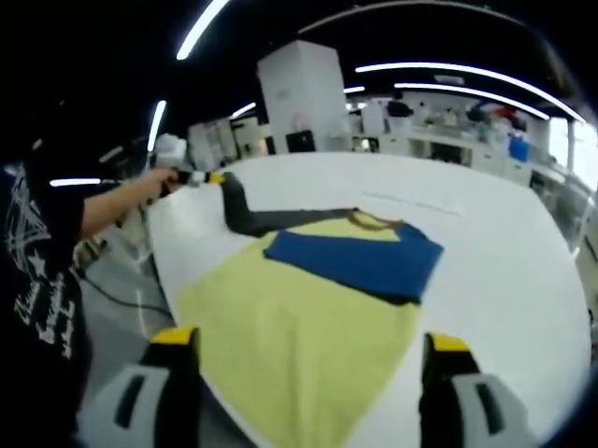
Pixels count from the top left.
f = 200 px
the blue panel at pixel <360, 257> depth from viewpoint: 32 centimetres
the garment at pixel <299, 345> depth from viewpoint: 21 centimetres
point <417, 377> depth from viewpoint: 14 centimetres
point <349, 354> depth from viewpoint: 19 centimetres
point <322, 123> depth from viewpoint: 275 centimetres
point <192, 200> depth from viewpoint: 92 centimetres
